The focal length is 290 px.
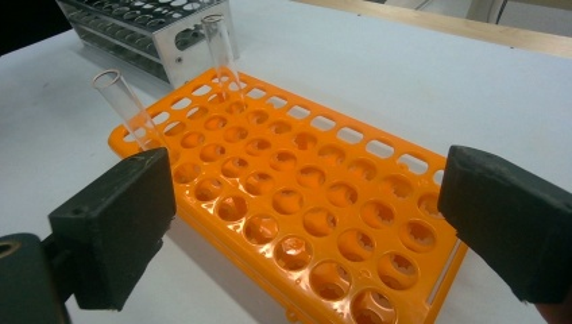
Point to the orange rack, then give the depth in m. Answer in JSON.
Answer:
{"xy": [290, 203], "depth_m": 0.173}

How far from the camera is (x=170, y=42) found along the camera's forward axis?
299mm

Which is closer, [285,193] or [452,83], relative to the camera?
[285,193]

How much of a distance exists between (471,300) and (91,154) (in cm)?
33.2

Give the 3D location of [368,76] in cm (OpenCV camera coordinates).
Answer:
(9.4, -9.6, 33.0)

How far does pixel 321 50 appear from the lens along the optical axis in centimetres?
37.7

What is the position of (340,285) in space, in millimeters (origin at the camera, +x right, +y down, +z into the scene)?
(26, 59, 139)

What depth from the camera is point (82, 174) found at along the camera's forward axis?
0.876 ft

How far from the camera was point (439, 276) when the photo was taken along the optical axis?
0.13 m

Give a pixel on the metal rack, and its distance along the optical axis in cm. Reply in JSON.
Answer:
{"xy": [145, 31], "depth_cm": 28.7}

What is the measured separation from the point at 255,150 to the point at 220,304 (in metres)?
0.10

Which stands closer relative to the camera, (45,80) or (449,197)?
(449,197)

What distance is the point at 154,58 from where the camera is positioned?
315mm

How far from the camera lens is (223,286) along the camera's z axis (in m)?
0.19

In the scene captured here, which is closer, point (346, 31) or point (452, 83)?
point (452, 83)

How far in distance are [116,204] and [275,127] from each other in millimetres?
161

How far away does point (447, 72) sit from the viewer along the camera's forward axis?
322 mm

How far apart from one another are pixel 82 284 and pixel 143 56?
1.147 feet

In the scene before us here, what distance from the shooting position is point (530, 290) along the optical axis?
6.4 cm
